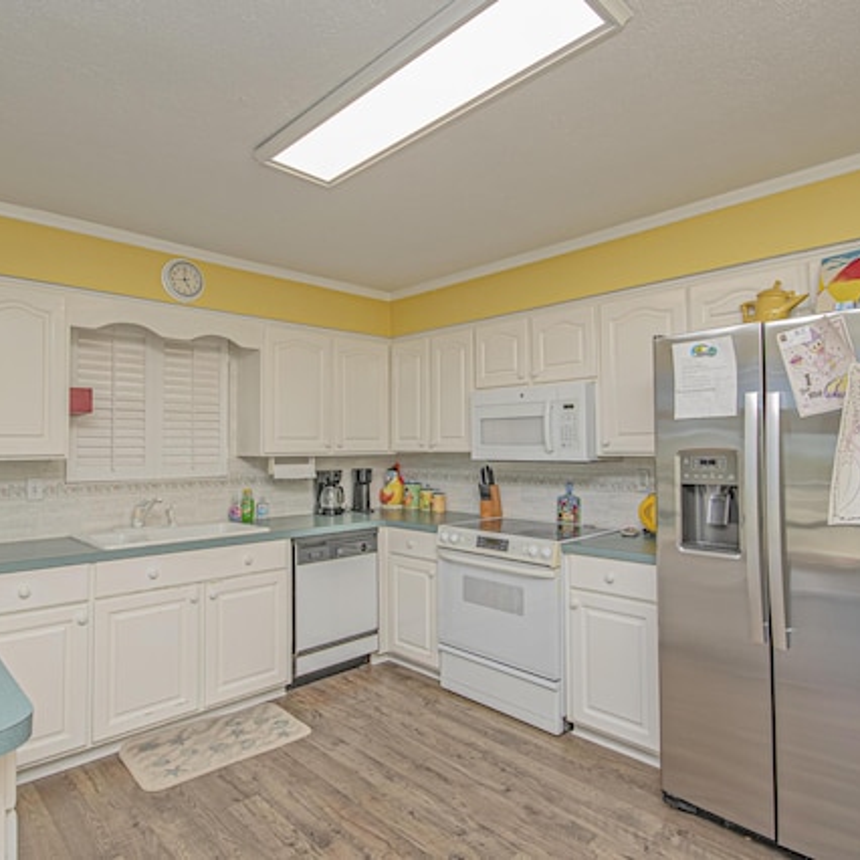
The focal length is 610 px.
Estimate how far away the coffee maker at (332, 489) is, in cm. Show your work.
Edges: (330, 469), (330, 516)
True size ~ 31.4 cm
Size in pixels = 516 - 469 = 47 px
Depth = focal length * true size / size in pixels = 610 * 31.4 / 47 = 407.5 cm
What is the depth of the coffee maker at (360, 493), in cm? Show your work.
Edges: (362, 467), (361, 512)
True size ~ 31.5 cm
Size in pixels = sqrt((362 - 361)**2 + (512 - 467)**2) = 45 px
Depth = focal length * true size / size in pixels = 610 * 31.5 / 45 = 427.0 cm
